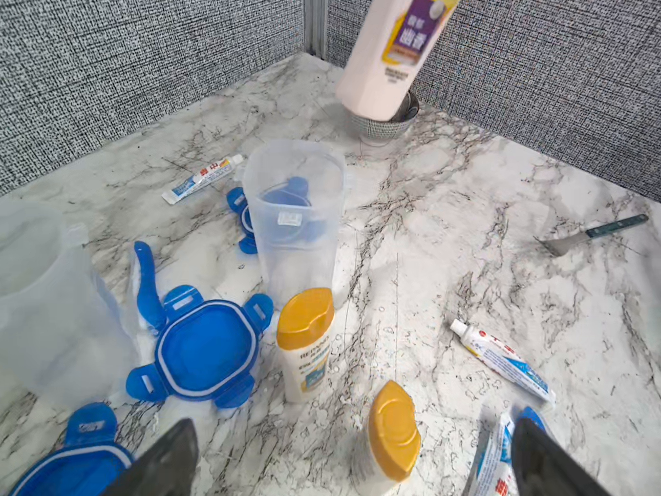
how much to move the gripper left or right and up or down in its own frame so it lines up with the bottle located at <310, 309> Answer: left by 2.2 centimetres, down by 4.0 centimetres
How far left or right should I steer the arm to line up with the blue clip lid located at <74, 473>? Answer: left by 18.8 centimetres
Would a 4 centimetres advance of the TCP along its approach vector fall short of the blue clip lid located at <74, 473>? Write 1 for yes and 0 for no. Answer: 1
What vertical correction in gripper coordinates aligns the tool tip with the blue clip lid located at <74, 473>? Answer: down by 15.3 centimetres
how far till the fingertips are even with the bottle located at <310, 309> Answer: 10.4 centimetres
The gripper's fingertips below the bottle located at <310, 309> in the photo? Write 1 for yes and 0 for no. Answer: 1
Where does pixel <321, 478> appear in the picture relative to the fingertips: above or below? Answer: below
